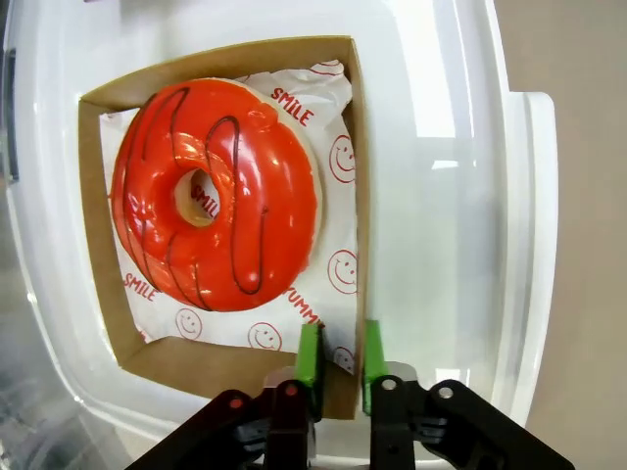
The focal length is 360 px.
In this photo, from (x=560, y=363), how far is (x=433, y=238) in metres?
0.095

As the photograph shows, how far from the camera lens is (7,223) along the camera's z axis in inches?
7.01

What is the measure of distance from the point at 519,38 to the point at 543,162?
5.8 centimetres

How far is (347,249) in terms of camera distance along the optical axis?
0.134 metres

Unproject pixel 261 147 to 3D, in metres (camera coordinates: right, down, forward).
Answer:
(-0.017, -0.030, 0.110)

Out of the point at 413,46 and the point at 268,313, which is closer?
the point at 413,46

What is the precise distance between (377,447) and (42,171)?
255 millimetres

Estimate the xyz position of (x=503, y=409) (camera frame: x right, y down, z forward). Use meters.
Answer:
(0.079, 0.071, 0.122)

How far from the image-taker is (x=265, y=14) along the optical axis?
13.2 cm

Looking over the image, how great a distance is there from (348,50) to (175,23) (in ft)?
0.323

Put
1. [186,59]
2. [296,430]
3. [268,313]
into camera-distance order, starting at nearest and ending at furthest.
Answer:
1. [296,430]
2. [186,59]
3. [268,313]

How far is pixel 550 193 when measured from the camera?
99 mm

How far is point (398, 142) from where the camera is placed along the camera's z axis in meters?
0.130

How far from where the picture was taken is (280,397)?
3.79 inches

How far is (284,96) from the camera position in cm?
12.7

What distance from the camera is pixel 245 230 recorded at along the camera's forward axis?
116 millimetres

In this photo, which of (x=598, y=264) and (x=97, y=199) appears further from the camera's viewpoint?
(x=97, y=199)
